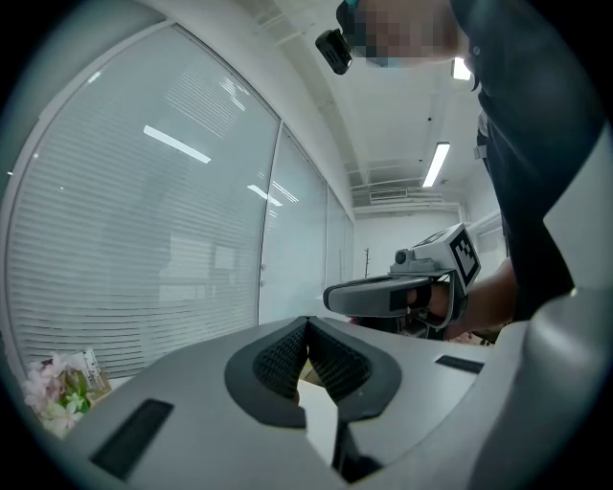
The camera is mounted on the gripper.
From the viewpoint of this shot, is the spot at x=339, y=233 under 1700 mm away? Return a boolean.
False
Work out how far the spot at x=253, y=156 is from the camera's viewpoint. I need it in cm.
75.3
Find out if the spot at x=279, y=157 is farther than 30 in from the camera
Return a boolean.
True
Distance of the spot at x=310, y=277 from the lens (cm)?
136.3
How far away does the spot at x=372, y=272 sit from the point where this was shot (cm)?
322.5
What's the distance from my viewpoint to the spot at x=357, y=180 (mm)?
3172
